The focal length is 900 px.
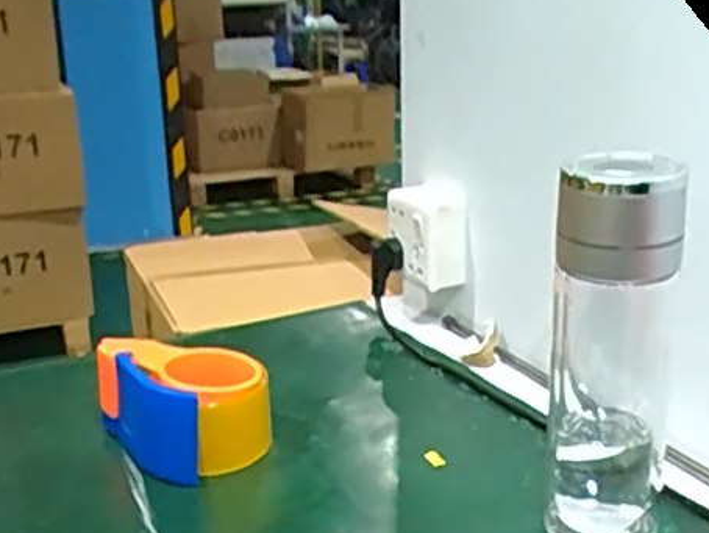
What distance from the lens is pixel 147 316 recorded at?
130.8 cm

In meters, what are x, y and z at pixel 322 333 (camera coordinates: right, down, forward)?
(-0.032, 0.068, 0.901)

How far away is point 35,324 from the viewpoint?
2.757 meters

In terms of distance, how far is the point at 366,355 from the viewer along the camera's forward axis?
0.866 meters

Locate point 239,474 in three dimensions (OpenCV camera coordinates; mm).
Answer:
(-86, 156, 666)

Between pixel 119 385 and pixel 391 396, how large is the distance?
23.7 cm

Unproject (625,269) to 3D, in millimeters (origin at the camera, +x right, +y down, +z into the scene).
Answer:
(150, 2, 500)

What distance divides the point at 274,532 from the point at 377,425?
16.3 cm

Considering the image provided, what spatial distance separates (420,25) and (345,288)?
36.1cm

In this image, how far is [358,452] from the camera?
2.265ft

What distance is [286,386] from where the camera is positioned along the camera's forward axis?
2.625ft

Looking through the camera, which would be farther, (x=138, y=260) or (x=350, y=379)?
(x=138, y=260)

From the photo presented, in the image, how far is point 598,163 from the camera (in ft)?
1.676

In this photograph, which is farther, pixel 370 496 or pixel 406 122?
pixel 406 122

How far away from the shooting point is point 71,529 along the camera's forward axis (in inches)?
23.35

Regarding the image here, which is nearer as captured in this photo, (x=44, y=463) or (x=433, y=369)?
(x=44, y=463)

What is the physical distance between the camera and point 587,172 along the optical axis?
0.507m

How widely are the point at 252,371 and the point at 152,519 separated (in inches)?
5.38

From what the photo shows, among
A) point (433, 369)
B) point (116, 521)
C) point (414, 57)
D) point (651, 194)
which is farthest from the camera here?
point (414, 57)

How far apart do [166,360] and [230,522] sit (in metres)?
0.142

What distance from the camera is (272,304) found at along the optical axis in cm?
109.9

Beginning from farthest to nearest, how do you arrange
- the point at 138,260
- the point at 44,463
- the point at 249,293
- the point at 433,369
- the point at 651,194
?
1. the point at 138,260
2. the point at 249,293
3. the point at 433,369
4. the point at 44,463
5. the point at 651,194

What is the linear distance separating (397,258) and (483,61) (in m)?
0.222
